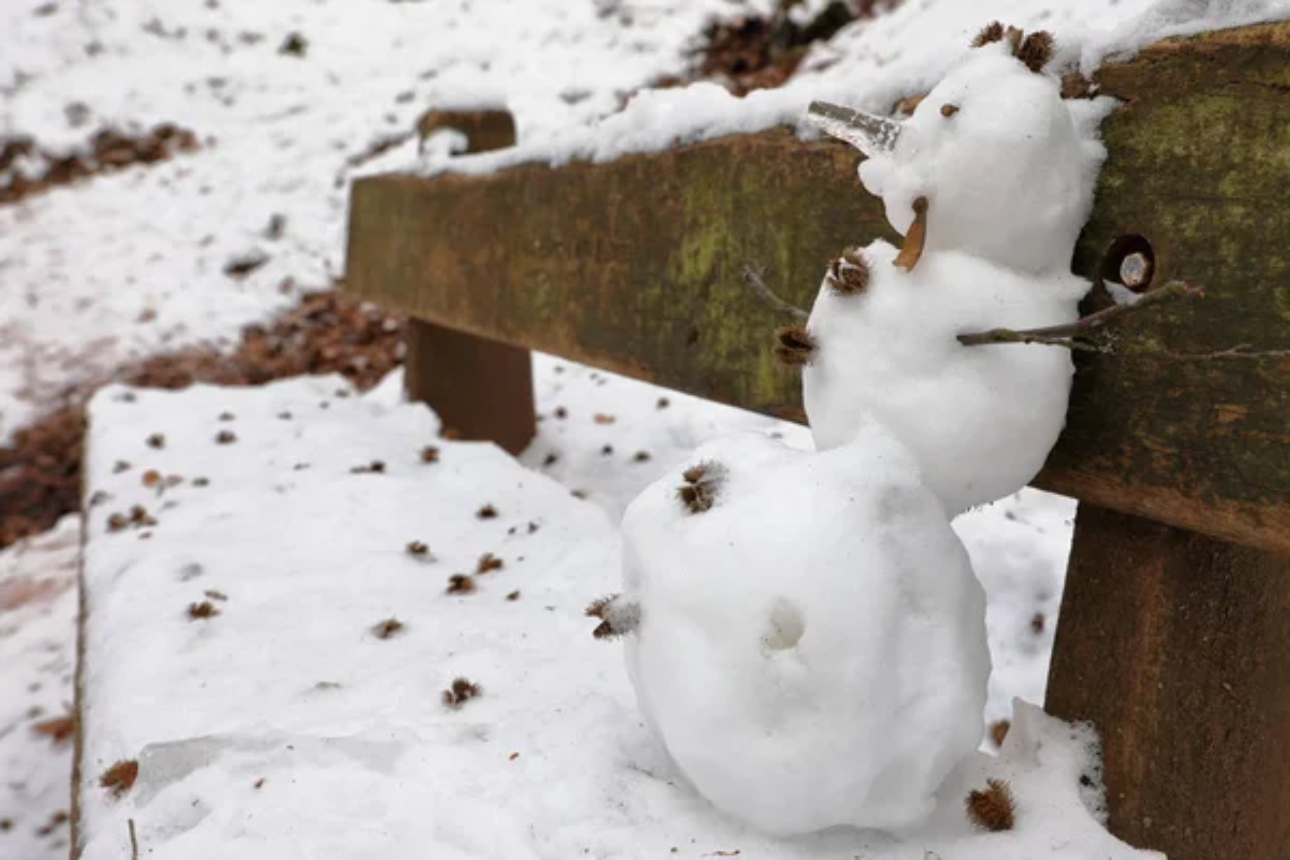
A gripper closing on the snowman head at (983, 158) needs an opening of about 117 mm.
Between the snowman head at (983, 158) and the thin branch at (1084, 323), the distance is 97 mm.
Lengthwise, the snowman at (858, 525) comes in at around 426 mm.
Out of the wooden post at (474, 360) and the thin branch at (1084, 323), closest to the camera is the thin branch.
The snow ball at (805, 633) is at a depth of 641 mm.
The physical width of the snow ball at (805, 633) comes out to 213 mm.
